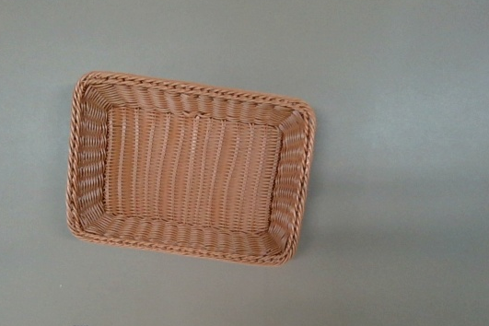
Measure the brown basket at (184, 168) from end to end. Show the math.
Actual size ≈ 34.4 cm
Edge pixels: (70, 152), (306, 185)
Size in pixels = √((306 - 70)² + (185 - 152)²) = 238 px
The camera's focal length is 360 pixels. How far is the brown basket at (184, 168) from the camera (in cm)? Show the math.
Distance from the camera = focal length · actual size / size in pixels = 360 · 34.4 / 238 = 52.0 cm
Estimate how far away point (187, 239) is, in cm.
55.8
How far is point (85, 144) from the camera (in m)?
0.527
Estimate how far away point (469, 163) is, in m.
0.571
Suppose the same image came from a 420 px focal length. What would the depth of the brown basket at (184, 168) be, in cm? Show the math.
Distance from the camera = focal length · actual size / size in pixels = 420 · 34.4 / 238 = 60.7 cm
